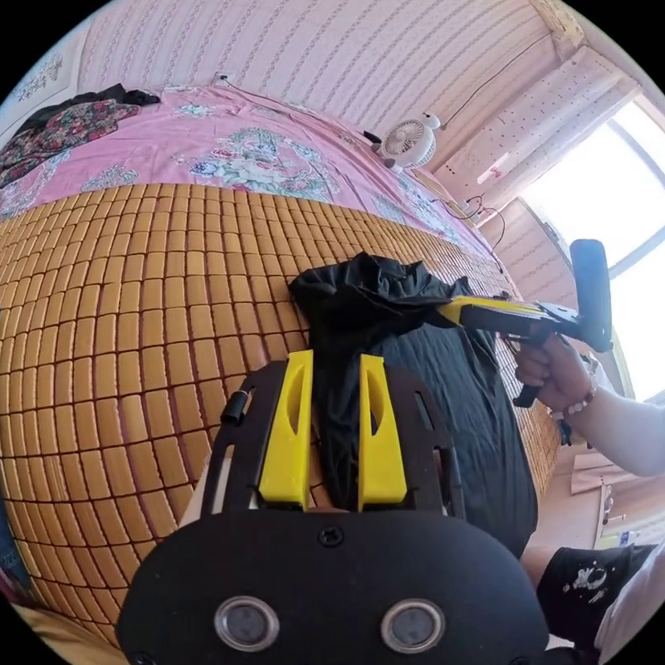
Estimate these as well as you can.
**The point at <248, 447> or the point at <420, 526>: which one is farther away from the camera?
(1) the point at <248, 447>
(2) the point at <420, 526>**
1

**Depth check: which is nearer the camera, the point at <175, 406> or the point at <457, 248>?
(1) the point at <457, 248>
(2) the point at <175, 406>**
2

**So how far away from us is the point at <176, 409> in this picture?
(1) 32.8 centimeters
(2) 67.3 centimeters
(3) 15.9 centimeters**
3

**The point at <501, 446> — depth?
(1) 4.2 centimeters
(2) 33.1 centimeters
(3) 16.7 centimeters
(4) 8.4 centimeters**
2

